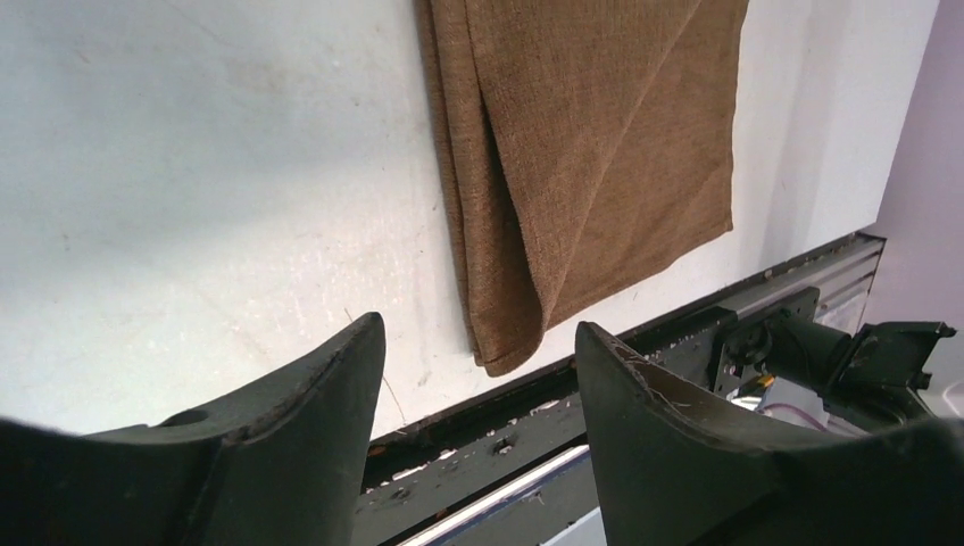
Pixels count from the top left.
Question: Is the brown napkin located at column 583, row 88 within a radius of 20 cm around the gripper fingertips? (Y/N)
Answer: Y

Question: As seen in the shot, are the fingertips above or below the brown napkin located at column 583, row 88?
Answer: below

